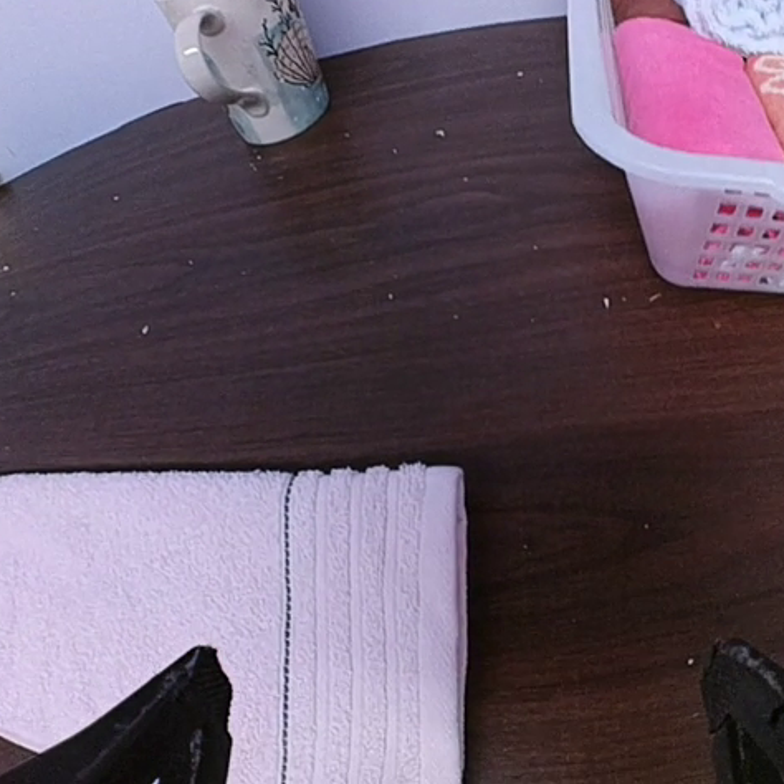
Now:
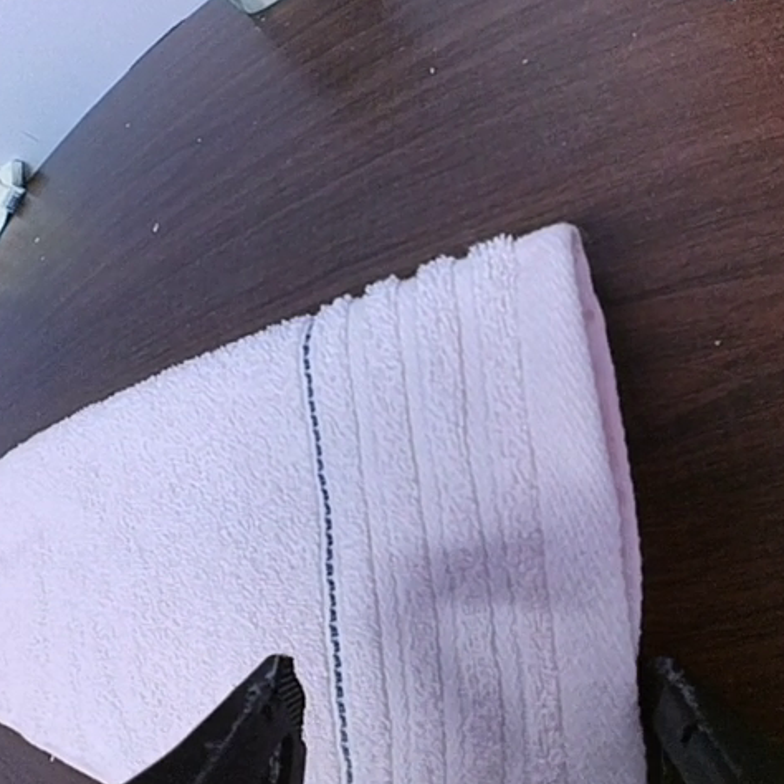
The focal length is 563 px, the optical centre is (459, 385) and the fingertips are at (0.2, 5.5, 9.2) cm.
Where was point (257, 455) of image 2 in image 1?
[239, 554]
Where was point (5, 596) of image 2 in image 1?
out of view
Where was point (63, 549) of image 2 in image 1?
[42, 578]
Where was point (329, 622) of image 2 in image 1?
[284, 665]
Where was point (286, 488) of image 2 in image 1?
[261, 580]
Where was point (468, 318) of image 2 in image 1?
[392, 510]
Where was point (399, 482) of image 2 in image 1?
[338, 592]
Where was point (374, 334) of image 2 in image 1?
[334, 503]
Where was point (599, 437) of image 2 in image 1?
[454, 593]
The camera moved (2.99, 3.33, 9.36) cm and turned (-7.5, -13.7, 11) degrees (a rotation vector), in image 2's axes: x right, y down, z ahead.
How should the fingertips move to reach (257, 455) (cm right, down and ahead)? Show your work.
In image 1: (239, 554)
Lens distortion: large, but it has little effect on this depth
With the camera's turn undone = (239, 554) rotated by (7.5, 13.7, -11) degrees = (413, 493)
Parallax in x = 413 - 257 = 156 px
Pixels from centre = 413 - 459 = -46 px
Depth = (focal length * move right - pixels from centre * move ahead) / parallax = (563 * 2.99 - (-46) * 9.36) / 156 = (1683.37 - (-430.56)) / 156 = 2113.93 / 156 = 13.6 cm
Right of the camera: about -5.1 cm
Down from the camera: about 1.8 cm
Offset = (right, down, depth) - fingertips = (-5.1, 1.8, 13.6) - (0.2, 5.5, 9.2) = (-5.3, -3.7, 4.4) cm
Would the fingertips close on that exact spot? no
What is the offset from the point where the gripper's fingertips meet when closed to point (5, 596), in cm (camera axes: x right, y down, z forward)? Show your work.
In image 1: out of view, so can't triangulate
Depth by eye: about 20.9 cm
Right of the camera: about -23.4 cm
Down from the camera: about 10.9 cm
Offset = (right, down, depth) - fingertips = (-23.4, 10.9, 20.9) - (0.2, 5.5, 9.2) = (-23.6, 5.4, 11.7) cm
Would the fingertips close on that exact spot? no
